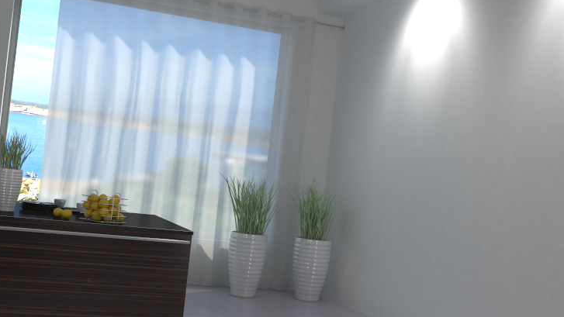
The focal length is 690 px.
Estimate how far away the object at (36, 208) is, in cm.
436.5
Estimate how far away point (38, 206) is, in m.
4.355
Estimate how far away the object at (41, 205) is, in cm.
436.6
